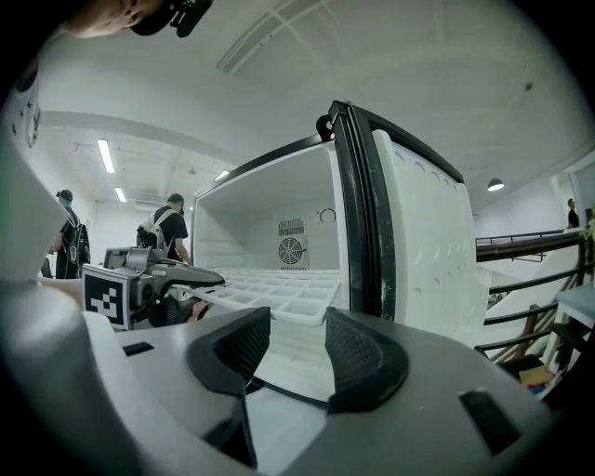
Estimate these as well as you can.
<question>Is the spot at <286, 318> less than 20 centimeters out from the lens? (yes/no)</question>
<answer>Yes.</answer>
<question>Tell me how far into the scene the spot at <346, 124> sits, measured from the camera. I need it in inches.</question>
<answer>Its depth is about 4.9 inches.</answer>
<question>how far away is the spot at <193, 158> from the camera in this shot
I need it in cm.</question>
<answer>Roughly 223.5 centimeters.</answer>
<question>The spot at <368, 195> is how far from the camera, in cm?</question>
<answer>Close to 11.5 centimeters.</answer>
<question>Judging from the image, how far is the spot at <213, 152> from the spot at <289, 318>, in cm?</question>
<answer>About 176.8 centimeters, straight-line.</answer>
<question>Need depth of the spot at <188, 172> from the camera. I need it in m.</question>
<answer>2.556 meters.</answer>
